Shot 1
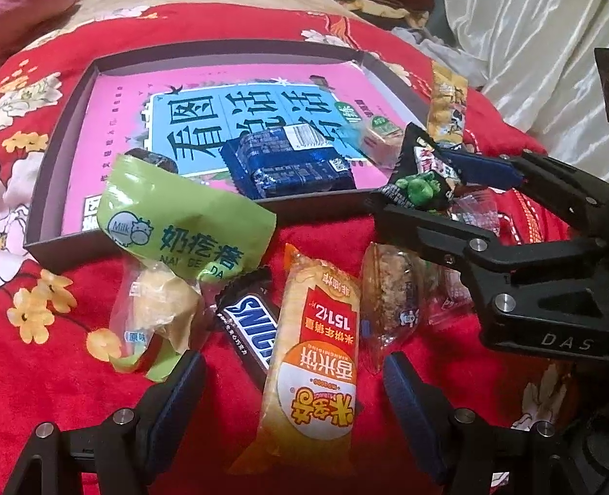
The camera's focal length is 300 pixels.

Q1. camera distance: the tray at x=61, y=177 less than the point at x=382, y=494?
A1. Nope

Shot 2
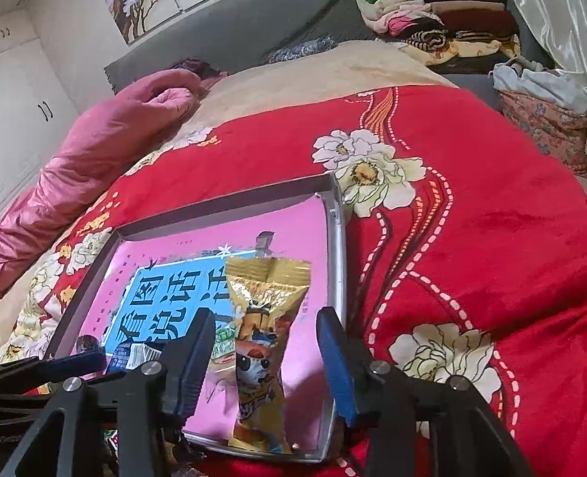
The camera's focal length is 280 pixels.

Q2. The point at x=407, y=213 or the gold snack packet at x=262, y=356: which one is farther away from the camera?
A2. The point at x=407, y=213

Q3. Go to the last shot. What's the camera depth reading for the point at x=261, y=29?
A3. 1482 mm

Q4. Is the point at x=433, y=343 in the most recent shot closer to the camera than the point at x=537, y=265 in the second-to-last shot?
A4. Nope

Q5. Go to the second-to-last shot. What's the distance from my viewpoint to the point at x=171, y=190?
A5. 106 mm

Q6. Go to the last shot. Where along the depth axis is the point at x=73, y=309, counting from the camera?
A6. 243 mm

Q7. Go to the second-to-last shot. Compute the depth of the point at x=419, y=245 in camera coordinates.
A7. 117 mm

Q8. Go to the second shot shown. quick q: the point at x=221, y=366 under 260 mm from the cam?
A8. Yep

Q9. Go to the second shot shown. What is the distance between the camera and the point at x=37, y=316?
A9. 299 mm

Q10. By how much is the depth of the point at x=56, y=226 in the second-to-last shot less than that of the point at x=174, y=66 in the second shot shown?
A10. 1394 mm

